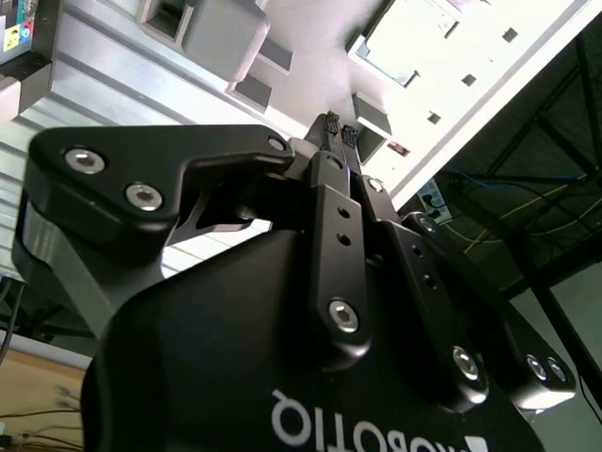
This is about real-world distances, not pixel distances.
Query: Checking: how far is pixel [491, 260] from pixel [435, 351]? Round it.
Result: 170 cm
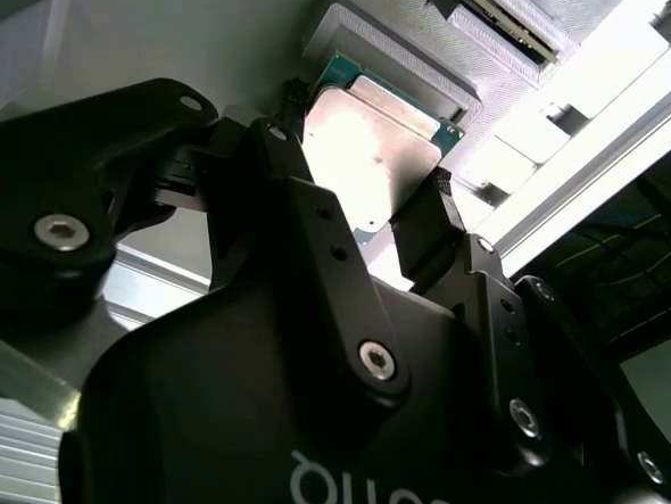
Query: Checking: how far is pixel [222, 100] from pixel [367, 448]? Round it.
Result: 13 cm
